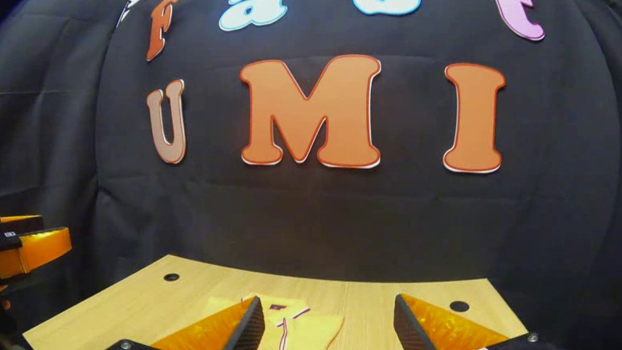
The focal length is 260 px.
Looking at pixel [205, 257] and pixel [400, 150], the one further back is pixel [205, 257].
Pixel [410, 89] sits 54.5 centimetres from the camera.
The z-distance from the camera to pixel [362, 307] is 52.3 centimetres.
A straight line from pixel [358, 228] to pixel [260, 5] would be 80.8 centimetres long.
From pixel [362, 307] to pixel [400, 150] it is 43.4 centimetres.
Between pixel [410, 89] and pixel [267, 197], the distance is 47.9 centimetres.
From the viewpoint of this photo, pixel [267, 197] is 68.3 centimetres away.
